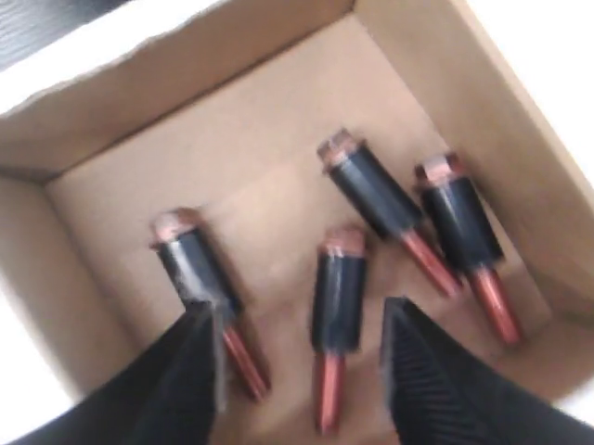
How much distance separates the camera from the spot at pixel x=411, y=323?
Around 9.8 cm

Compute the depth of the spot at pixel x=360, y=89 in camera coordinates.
Around 19.3 cm

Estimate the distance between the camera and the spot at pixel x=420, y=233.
Around 18.5 cm

